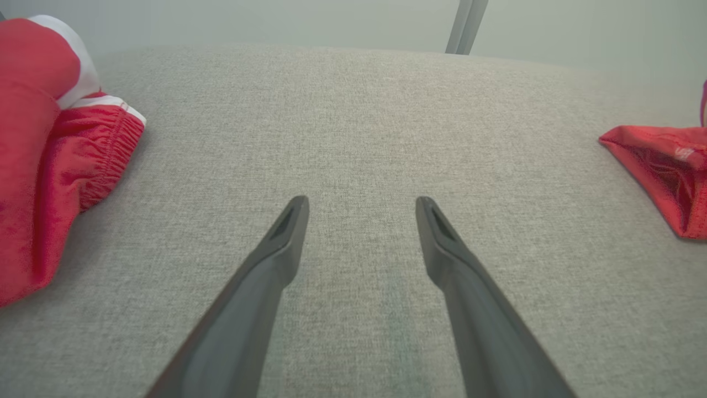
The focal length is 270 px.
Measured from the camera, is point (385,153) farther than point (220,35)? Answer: nope
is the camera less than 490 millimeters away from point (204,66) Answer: yep
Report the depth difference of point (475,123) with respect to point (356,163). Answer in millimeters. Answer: 39
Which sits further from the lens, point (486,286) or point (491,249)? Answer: point (491,249)
